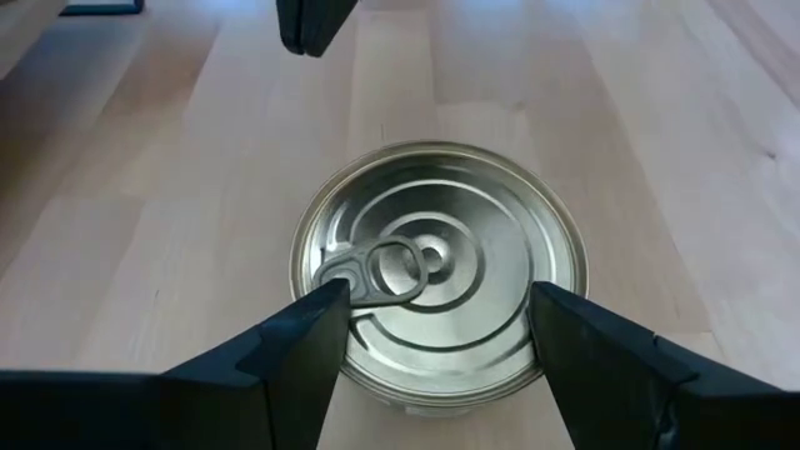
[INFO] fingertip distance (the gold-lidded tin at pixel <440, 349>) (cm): 1.3
